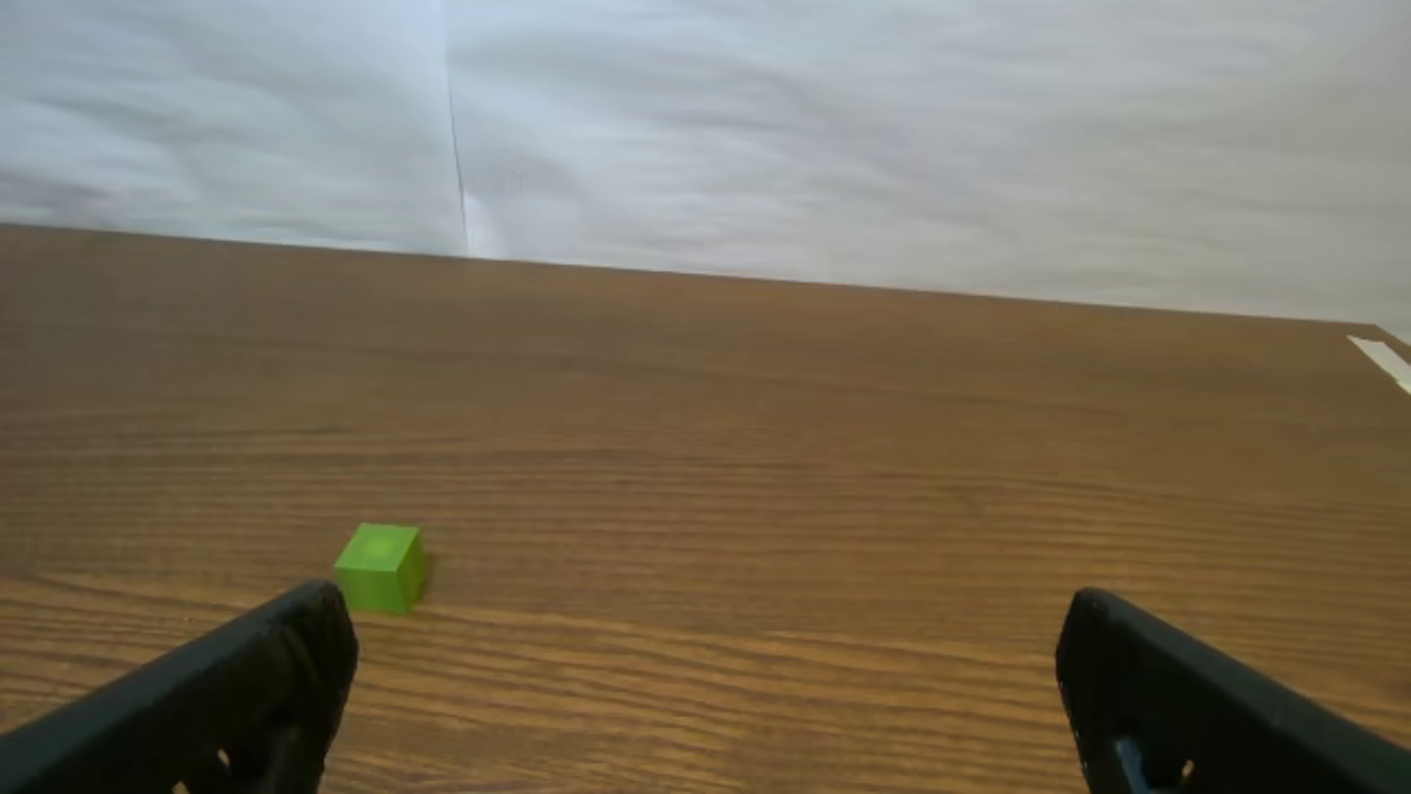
Measured side to side, is the green cube larger than 2 centimetres? (Y/N)
Answer:
Y
Could you estimate how far the green cube is from the camera? No need to be exact.
Answer:
About 30 centimetres
